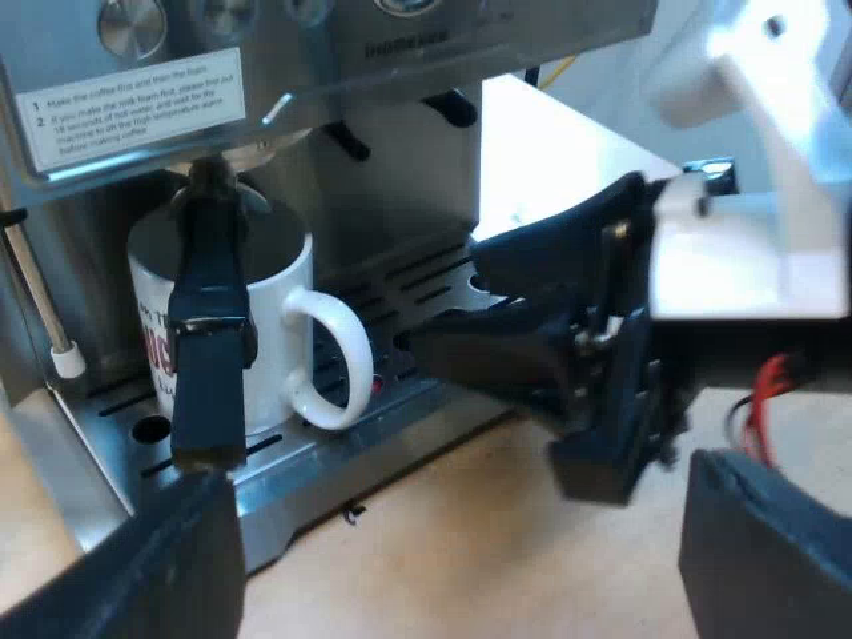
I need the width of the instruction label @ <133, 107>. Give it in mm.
24 millimeters
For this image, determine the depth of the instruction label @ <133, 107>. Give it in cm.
24.6 centimeters
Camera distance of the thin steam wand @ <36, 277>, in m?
0.356 meters
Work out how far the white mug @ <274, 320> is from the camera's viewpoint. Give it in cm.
35.8 centimeters
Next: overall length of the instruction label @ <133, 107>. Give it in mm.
69 millimeters
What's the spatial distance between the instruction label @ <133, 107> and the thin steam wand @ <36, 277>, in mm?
144 millimeters
